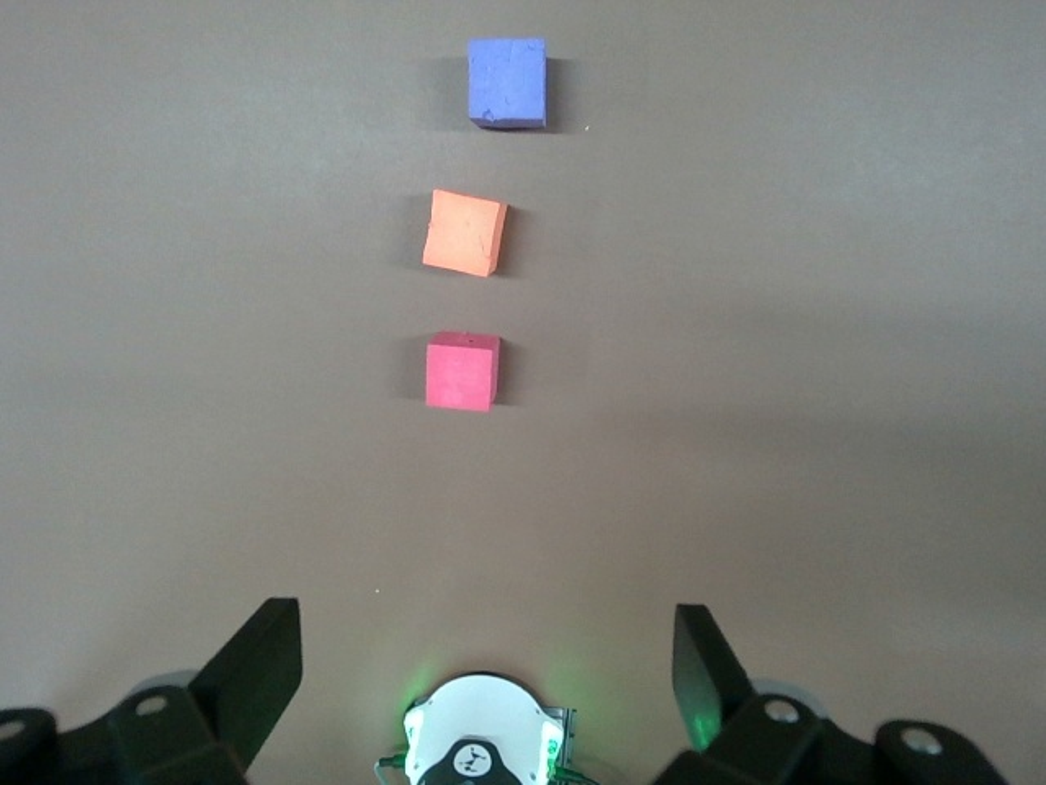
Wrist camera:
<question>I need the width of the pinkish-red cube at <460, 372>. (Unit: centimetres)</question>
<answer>7</answer>
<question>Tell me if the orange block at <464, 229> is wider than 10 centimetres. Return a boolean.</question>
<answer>false</answer>
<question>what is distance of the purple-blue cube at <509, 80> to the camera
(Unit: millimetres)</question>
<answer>505</answer>
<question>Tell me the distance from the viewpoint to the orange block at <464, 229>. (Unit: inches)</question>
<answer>21</answer>
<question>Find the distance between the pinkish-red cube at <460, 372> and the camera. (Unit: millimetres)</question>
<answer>577</answer>
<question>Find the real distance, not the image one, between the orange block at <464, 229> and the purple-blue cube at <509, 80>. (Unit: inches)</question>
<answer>5</answer>
